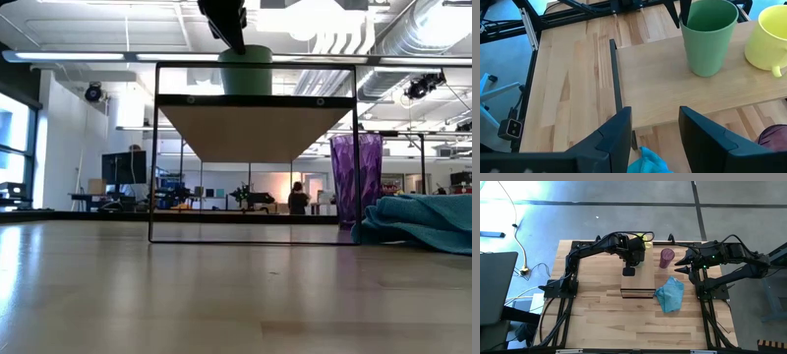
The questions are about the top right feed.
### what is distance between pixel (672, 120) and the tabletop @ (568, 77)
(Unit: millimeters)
411mm.

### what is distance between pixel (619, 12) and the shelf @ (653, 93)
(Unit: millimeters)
498mm.

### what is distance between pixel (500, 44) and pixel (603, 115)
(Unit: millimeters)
2151mm.

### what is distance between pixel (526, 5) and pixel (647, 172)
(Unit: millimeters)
697mm.

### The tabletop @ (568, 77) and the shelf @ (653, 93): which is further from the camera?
The tabletop.

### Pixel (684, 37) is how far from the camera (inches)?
12.1in.

